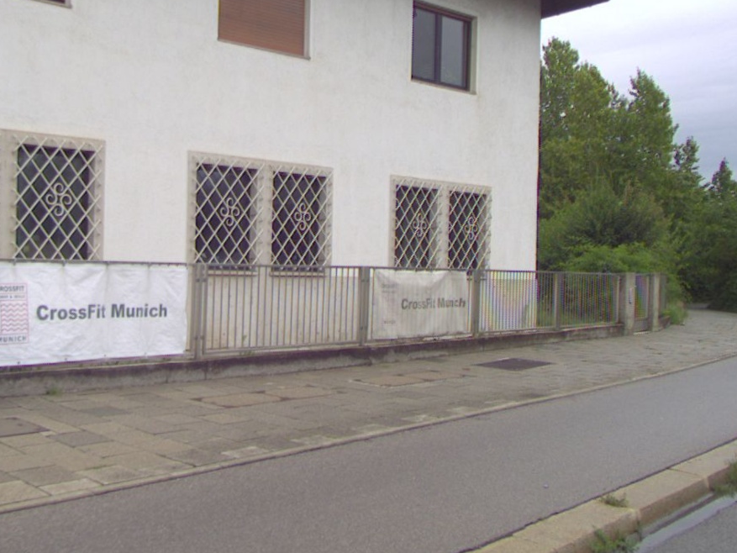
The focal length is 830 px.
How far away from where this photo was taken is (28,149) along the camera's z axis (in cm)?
973

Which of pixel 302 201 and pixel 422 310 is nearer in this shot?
pixel 422 310

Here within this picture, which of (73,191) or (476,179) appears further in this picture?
(476,179)

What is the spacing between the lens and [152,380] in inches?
320

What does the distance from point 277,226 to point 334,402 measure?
5.72m

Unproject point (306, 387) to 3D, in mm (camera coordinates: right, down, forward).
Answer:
(-644, 1086, 8587)

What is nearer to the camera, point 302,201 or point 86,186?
point 86,186

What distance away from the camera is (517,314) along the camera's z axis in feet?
55.8

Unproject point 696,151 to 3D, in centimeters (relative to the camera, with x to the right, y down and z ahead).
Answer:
(2013, -759, 5789)

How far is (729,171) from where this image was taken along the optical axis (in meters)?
69.6

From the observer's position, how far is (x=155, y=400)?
23.8 ft

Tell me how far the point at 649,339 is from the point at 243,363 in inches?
379

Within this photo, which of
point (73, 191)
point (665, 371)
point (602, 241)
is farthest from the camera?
point (602, 241)

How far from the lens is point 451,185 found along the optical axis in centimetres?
1555

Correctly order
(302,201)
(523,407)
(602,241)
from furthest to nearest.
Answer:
(602,241) > (302,201) > (523,407)

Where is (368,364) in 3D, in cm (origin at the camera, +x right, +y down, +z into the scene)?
(-3, 105, 1060)

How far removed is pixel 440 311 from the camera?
12367mm

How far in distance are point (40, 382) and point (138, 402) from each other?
3.06 ft

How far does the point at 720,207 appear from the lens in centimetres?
6742

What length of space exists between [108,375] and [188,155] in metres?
4.57

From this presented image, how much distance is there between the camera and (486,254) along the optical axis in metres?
16.4

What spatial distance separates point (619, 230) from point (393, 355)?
12.8 m

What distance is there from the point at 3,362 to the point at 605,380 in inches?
271
